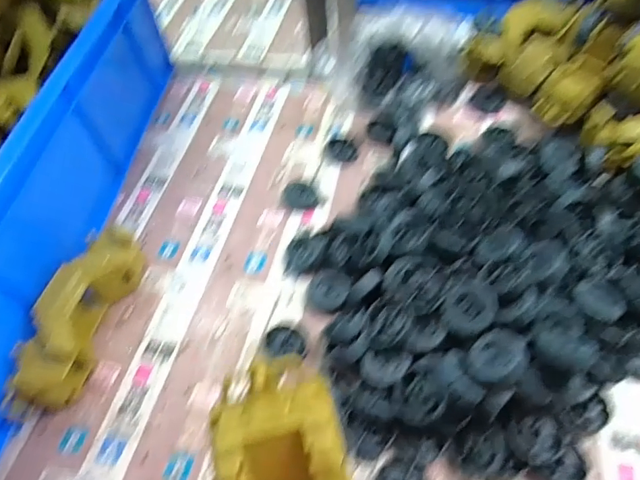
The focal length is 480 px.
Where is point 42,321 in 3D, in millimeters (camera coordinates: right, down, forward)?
(-232, 68, 403)

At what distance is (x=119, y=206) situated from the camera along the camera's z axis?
536 mm

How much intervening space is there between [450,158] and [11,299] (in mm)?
444

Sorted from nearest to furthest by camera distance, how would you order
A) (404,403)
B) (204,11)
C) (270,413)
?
(270,413), (404,403), (204,11)

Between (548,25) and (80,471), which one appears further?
(548,25)

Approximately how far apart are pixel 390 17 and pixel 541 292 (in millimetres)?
353

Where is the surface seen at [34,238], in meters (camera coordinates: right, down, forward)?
(-0.254, -0.002, 0.428)

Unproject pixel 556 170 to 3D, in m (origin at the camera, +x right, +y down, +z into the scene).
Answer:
(0.236, -0.070, 0.483)

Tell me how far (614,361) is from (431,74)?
1.183 ft

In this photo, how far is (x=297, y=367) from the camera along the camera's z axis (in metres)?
0.406

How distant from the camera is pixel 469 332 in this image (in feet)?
1.226

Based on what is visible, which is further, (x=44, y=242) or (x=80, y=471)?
(x=44, y=242)

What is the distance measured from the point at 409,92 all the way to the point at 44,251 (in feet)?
1.381

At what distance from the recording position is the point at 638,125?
1.549 ft

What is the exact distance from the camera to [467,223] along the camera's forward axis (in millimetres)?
435

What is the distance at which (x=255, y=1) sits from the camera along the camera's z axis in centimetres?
76.4

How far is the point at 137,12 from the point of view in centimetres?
58.3

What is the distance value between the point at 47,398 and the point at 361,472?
0.259 metres

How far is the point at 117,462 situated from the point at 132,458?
1.2 cm

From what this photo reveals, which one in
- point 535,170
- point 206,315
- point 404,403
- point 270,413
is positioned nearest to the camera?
point 270,413

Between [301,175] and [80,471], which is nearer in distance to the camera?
[80,471]

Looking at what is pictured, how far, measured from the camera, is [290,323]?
429 millimetres

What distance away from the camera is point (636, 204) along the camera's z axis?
45.4 cm
